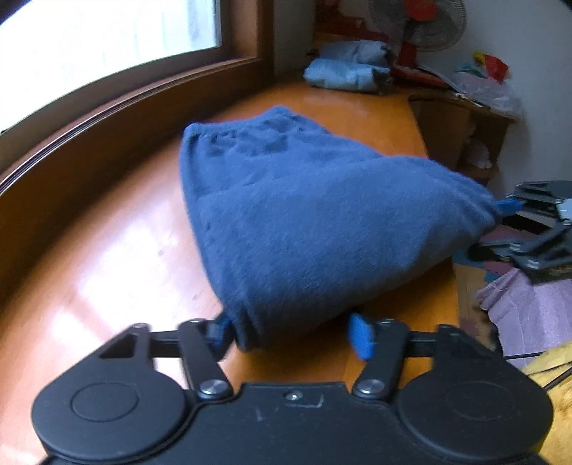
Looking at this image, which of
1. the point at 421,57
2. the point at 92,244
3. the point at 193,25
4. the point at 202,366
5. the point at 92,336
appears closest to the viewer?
the point at 202,366

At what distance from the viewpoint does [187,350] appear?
0.076 metres

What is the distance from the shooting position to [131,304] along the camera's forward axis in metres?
0.174

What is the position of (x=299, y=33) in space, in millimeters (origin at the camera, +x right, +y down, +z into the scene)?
(2, -1023, 1010)

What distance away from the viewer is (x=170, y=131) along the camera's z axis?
16.69 inches

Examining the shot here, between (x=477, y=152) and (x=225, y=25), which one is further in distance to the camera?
(x=477, y=152)

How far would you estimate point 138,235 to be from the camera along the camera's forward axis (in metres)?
0.229

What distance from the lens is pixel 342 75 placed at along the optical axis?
674 mm

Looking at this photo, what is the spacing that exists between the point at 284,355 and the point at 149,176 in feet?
0.981

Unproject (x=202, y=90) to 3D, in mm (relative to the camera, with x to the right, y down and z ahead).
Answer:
(-212, -328, 480)

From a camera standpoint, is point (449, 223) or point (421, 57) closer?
point (449, 223)

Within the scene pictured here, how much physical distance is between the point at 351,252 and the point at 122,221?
25.0 cm

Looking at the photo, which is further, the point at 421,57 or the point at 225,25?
the point at 421,57

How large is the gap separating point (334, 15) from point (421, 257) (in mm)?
1584

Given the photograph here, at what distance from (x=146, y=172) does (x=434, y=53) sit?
1.589 meters

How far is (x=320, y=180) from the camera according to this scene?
14.9 cm

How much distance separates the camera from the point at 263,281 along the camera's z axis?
0.116 meters

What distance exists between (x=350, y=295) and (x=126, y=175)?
0.357 meters

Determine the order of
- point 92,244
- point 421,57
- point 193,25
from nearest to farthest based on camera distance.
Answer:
point 92,244 → point 193,25 → point 421,57

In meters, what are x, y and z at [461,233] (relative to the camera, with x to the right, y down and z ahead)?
(0.112, -0.005, 0.158)

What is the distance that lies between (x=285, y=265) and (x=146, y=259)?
15.6 cm

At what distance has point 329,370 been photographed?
14.4 cm

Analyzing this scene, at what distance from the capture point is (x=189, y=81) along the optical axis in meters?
0.432
